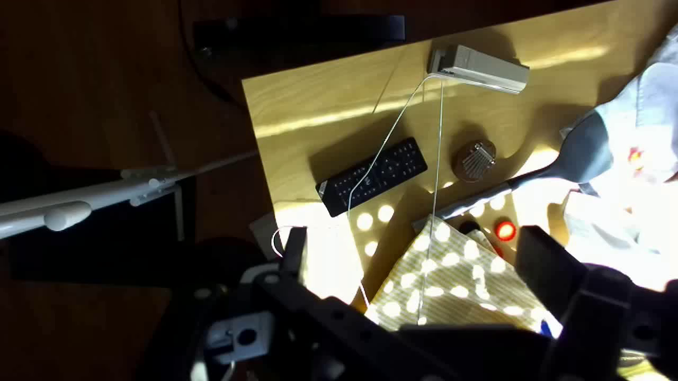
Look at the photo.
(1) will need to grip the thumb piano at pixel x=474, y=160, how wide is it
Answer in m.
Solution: 0.071
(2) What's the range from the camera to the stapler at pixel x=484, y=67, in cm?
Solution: 52.8
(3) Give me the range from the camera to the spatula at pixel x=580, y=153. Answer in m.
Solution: 0.574
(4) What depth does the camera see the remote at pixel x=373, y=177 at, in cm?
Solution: 55.6
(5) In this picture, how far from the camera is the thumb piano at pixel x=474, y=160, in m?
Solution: 0.568
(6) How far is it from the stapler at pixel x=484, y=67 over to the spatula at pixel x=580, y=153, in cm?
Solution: 19.9
